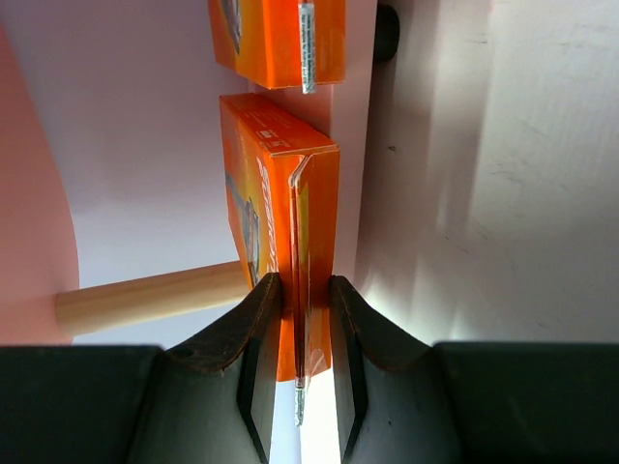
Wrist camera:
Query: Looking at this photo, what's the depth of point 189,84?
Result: 11 inches, roughly.
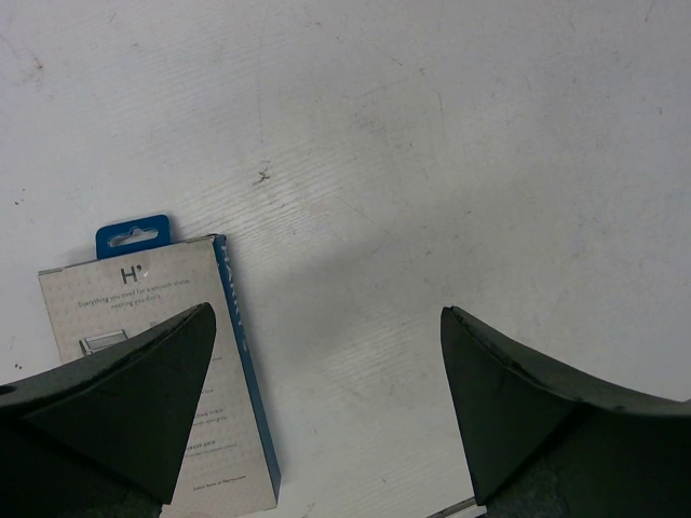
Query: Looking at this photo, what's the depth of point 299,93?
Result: 12 inches, roughly.
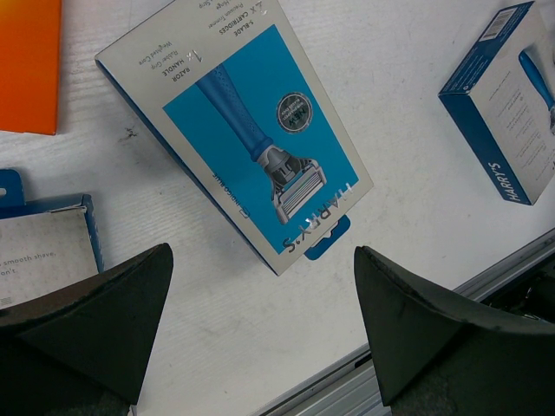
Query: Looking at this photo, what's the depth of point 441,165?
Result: 14 inches, roughly.
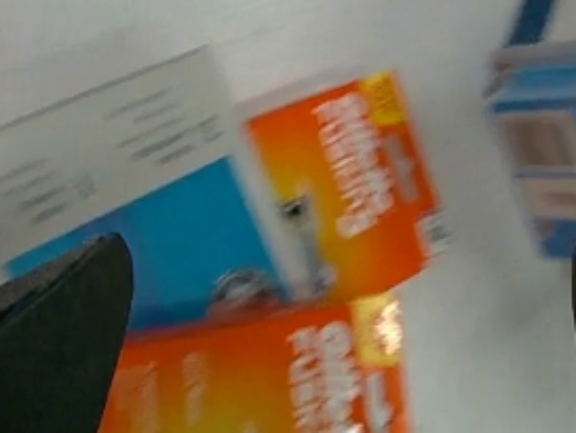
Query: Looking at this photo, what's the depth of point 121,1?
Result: 14 inches, roughly.
